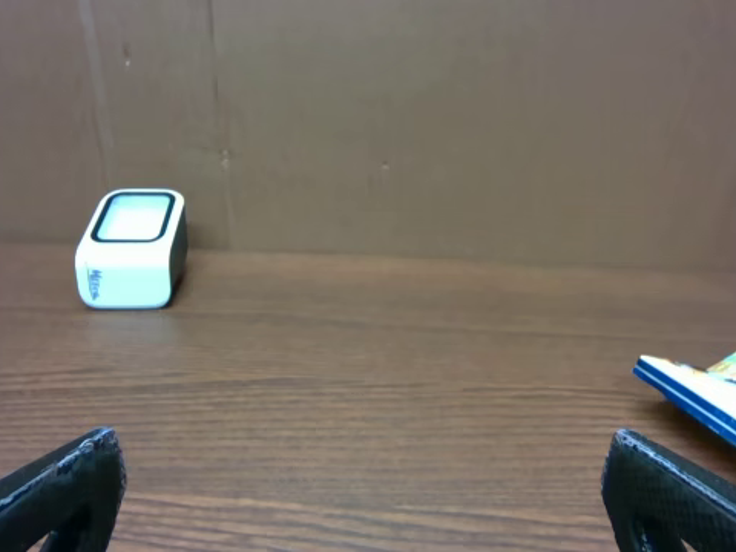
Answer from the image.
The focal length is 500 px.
Prompt: From the camera, how far is the brown cardboard wall near column 488, row 124 in centimeters?
Response: Its depth is about 58.8 cm.

Prompt: I'd like the distance from the camera to the spot at pixel column 118, row 382. Answer in centimeters.
Response: It's 39.6 cm away.

Prompt: Can you tell if the spot at pixel column 692, row 436 is more than 20 cm away from the camera? (yes/no)
Response: yes

Prompt: Quick one: depth of the spot at pixel column 364, row 434 in centimeters?
Response: Maybe 35.9 cm.

Prompt: At what distance from the camera does the spot at pixel column 661, row 511 appear in centimeters?
Response: Around 7.8 cm.

